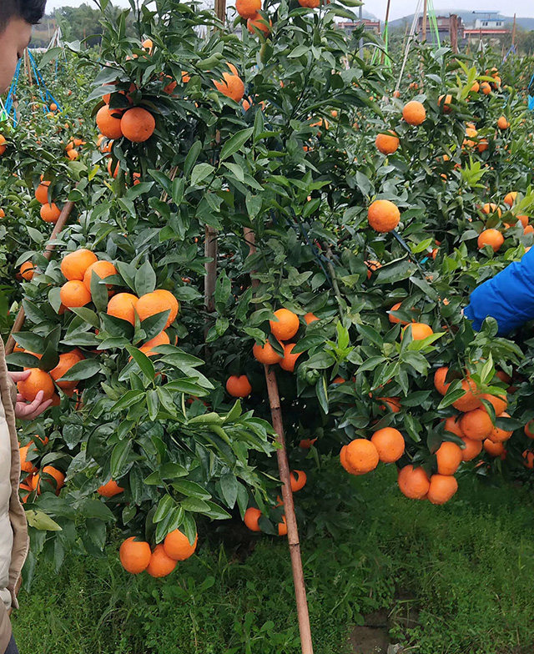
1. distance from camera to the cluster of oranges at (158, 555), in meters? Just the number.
1.83
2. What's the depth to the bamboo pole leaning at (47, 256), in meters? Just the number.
2.11
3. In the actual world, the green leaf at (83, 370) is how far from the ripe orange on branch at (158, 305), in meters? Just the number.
0.18
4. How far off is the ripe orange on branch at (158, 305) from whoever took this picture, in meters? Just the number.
1.68
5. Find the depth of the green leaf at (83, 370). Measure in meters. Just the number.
1.70
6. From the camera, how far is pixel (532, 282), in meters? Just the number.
1.93
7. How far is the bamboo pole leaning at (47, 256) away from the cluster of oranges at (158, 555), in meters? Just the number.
0.72
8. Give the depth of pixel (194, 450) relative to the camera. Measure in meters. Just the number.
1.68
